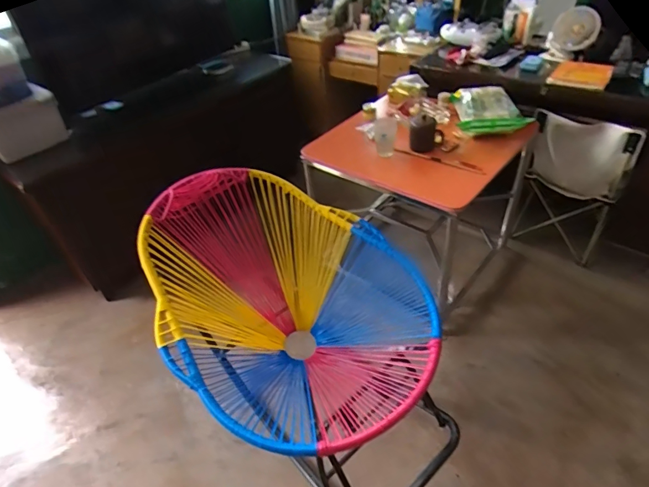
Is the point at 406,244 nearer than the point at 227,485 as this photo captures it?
No

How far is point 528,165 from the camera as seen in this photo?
5.720ft

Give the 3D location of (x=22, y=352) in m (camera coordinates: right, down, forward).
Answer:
(-1.262, 0.457, 1.761)

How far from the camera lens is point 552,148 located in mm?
1664

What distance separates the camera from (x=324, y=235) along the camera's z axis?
57.19 inches

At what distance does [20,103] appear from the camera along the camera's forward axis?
5.421 feet

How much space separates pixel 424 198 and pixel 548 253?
31.17 inches

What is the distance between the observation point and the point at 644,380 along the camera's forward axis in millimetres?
1443

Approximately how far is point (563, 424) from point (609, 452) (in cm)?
13.6

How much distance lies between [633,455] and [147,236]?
1623 millimetres

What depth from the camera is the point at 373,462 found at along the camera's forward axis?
135.9cm

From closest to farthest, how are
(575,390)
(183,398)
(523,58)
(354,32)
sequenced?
(575,390)
(183,398)
(523,58)
(354,32)

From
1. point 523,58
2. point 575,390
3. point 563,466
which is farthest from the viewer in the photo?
point 523,58

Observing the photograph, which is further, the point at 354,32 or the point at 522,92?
the point at 354,32

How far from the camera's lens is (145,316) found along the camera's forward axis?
1.831 metres

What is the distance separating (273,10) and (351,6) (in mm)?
449

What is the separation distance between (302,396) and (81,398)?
0.934 m

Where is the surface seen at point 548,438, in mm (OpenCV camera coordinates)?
(708, 616, 1336)

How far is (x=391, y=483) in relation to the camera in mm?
1245

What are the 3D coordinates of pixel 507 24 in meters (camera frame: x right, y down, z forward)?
(0.792, -0.949, 1.826)

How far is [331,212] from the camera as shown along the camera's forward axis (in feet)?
4.650

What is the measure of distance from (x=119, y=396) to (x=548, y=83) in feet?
6.527

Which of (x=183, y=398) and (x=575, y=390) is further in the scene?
(x=183, y=398)
